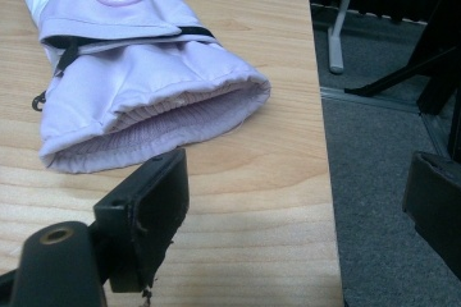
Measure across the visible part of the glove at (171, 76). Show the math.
Physical span ≈ 10.3 cm
Endpoints: (49, 87), (255, 69)
Apparent span = √((255 − 49)² + (87 − 69)²) = 207 px
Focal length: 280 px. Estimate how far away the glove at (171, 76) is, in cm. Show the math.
Distance from the camera = focal length × physical span / apparent span = 280 × 10.3 / 207 = 13.9 cm
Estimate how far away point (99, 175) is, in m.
0.13
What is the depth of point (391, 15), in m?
1.95
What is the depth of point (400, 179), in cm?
97.9
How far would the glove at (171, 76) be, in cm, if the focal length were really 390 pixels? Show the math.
Distance from the camera = focal length × physical span / apparent span = 390 × 10.3 / 207 = 19.4 cm
